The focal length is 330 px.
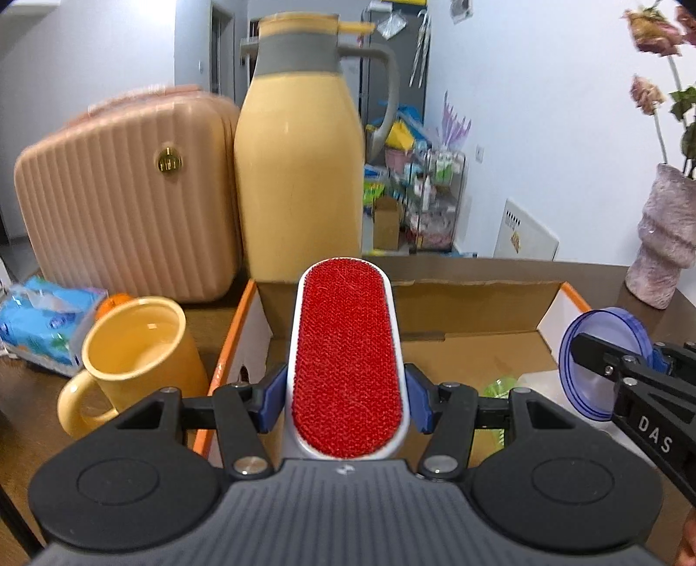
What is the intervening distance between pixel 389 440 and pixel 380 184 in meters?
2.594

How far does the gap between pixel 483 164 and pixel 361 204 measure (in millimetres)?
1497

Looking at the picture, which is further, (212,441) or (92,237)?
(92,237)

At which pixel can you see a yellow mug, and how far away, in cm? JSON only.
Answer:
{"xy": [131, 362], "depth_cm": 24.3}

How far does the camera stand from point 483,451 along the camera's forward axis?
218 millimetres

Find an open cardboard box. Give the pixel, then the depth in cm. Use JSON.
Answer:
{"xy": [479, 301], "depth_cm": 31.1}

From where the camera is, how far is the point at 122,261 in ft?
1.008

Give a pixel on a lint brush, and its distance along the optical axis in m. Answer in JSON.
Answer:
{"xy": [347, 357], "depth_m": 0.141}

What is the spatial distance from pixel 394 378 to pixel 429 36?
296.7cm

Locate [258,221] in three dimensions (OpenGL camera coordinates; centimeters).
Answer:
(-8.9, 6.9, -31.4)

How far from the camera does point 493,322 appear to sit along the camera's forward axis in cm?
32.8

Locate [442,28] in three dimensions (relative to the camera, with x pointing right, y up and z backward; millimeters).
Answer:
(713, 1959, -1770)

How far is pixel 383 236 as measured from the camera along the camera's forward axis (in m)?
2.068

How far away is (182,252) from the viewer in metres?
0.312

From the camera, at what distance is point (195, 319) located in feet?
1.136

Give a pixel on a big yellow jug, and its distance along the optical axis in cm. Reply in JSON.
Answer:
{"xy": [300, 174], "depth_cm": 28.6}

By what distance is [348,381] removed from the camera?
13.3 centimetres

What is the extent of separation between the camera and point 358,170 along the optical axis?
1.052ft

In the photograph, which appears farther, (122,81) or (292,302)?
(122,81)

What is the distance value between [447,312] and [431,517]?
0.288 metres

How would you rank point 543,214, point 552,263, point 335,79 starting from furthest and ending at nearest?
point 543,214 > point 552,263 > point 335,79

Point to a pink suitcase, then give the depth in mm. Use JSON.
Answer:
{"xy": [126, 200], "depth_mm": 270}
